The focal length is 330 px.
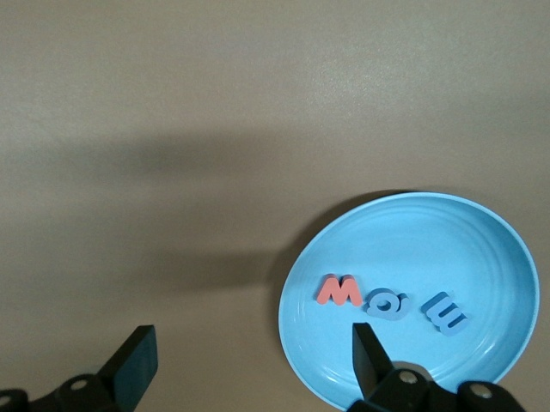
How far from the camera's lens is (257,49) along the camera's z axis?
0.726 ft

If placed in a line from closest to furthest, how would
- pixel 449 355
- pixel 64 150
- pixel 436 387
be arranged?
pixel 436 387
pixel 64 150
pixel 449 355

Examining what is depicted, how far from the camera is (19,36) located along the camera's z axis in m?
0.220

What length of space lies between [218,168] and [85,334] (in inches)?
7.37

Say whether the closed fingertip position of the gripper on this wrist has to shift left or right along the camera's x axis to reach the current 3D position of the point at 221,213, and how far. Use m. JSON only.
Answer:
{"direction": "left", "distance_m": 0.031}

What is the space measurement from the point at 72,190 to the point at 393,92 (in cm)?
24.4

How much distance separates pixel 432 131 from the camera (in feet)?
0.771

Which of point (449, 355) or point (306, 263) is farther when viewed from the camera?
point (449, 355)

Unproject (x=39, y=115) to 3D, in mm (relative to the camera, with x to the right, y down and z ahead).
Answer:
(-169, -65, 234)

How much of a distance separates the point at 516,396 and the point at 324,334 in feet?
0.622

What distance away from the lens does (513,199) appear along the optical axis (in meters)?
0.248

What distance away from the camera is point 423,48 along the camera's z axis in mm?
220

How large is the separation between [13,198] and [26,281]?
0.231 ft

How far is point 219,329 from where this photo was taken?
0.918ft

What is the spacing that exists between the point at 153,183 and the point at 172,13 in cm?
11.6

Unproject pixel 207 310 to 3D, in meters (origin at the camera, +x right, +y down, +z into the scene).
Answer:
(-0.058, 0.085, 0.275)

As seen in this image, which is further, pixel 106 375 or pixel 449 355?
pixel 449 355

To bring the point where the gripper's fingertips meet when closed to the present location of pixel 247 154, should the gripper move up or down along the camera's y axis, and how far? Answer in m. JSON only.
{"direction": "up", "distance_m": 0.098}

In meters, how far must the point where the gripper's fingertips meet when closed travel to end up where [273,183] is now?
0.113

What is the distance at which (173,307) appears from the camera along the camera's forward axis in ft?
0.902

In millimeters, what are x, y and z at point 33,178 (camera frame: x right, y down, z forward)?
(-182, -21, 246)

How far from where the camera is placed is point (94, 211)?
25.3 centimetres

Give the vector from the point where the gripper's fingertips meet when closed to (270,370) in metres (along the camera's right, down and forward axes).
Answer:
(0.005, 0.084, 0.127)

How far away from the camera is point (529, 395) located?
0.974 ft

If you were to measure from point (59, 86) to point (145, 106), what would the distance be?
6.0 centimetres

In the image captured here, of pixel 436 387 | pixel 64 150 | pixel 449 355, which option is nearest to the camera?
pixel 436 387

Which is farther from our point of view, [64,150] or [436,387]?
[64,150]
